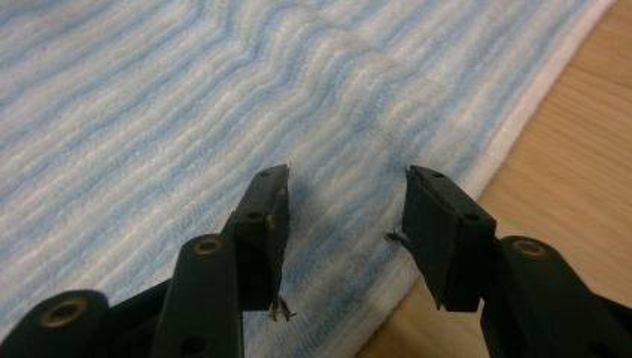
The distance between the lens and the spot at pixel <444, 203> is 77 mm.
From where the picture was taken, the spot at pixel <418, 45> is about 143 mm away.
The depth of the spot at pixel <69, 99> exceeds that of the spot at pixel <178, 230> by 40 mm.
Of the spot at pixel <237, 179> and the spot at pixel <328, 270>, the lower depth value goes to the spot at pixel <328, 270>.
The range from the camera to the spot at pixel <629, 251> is 109 mm.
